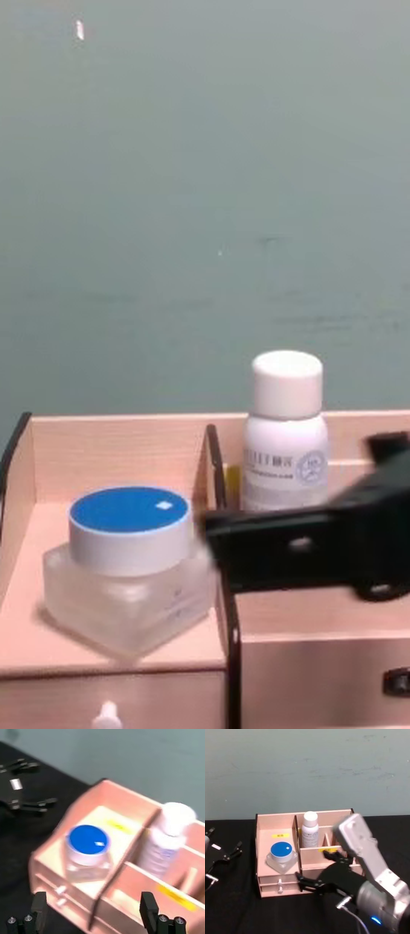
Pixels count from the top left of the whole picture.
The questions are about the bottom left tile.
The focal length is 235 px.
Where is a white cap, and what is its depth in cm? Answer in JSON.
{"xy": [176, 817], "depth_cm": 25.9}
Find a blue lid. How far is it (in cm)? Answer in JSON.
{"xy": [88, 846], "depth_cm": 28.0}
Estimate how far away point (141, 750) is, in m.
0.52
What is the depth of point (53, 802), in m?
0.38
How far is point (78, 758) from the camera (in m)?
0.64
